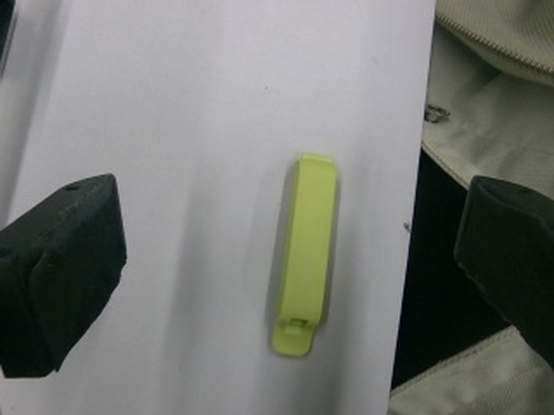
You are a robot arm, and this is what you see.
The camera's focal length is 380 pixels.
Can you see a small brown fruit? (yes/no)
no
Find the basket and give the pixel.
not visible
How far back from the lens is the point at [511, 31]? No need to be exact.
8 inches
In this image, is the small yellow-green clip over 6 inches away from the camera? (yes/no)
no
